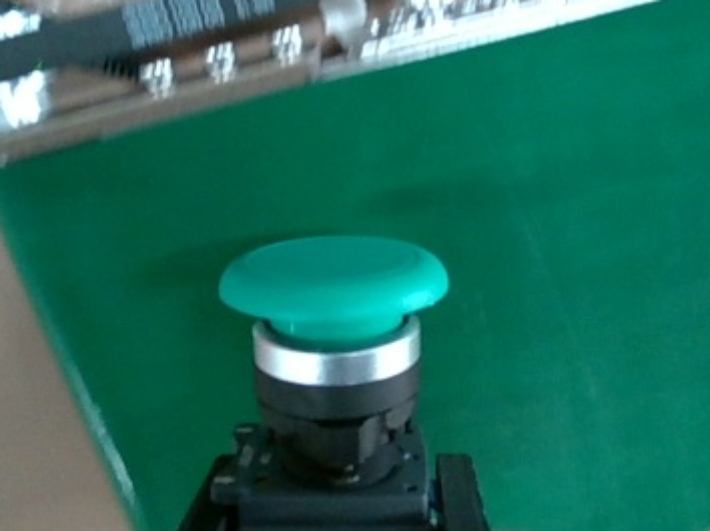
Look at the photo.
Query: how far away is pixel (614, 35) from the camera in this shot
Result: around 16.4 centimeters
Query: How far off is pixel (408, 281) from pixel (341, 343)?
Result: around 1.5 centimeters
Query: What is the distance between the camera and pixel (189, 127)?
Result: around 16.4 centimeters
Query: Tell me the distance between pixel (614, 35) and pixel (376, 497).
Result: around 10.8 centimeters
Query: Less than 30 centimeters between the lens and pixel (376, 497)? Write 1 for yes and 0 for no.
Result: 1
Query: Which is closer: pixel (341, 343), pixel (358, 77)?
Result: pixel (341, 343)
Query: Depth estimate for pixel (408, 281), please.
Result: around 13.1 centimeters
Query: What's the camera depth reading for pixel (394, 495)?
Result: around 12.9 centimeters
